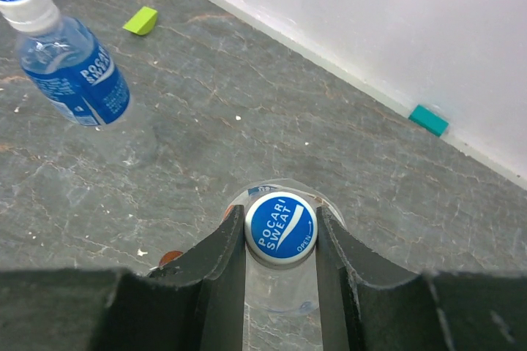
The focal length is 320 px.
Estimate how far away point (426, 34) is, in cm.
37.3
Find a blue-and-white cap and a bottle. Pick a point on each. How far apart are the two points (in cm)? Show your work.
Blue-and-white cap: pixel (280, 217), depth ≈ 12.3 cm
Bottle: pixel (69, 67), depth ≈ 23.8 cm
Offset in the image plane ≈ 19.0 cm
Depth offset = 23.8 - 12.3 = 11.5 cm
Straight-line distance = √(offset in the image plane² + depth offset²) = √(19.0² + 11.5²) = 22.2 cm
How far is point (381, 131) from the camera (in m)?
0.426
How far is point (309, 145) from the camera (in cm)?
41.0
